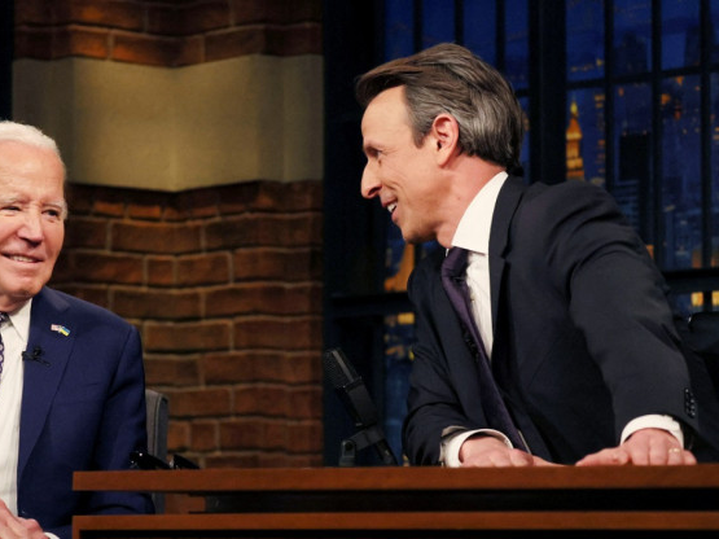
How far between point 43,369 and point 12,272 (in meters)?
0.18

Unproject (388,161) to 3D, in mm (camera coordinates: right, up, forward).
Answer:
(49, 186, 5349)

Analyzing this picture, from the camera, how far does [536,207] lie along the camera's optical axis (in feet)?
16.3

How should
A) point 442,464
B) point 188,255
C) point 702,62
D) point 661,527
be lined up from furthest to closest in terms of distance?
point 188,255 > point 702,62 > point 442,464 > point 661,527

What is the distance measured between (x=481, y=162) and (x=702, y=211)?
322 centimetres

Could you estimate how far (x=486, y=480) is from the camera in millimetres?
3120

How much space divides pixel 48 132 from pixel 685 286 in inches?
85.5

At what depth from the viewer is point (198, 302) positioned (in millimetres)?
9891

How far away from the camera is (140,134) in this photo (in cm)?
987

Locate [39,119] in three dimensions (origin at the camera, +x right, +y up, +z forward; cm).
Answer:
(-99, 46, 955)

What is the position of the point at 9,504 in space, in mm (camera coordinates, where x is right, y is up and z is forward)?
(-602, -405, 5338)

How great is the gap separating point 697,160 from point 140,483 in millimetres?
5073

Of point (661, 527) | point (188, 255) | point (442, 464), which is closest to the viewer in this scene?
point (661, 527)

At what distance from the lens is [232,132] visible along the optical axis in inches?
384

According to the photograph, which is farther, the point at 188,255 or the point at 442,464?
the point at 188,255

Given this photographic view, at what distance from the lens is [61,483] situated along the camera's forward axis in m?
5.36

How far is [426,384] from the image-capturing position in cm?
532

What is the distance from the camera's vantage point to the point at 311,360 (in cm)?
951

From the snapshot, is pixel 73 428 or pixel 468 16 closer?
pixel 73 428

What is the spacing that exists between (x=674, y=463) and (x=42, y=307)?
239 centimetres

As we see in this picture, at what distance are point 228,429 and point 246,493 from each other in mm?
6212

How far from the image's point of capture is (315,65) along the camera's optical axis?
9.67 m

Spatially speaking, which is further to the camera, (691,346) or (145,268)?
(145,268)
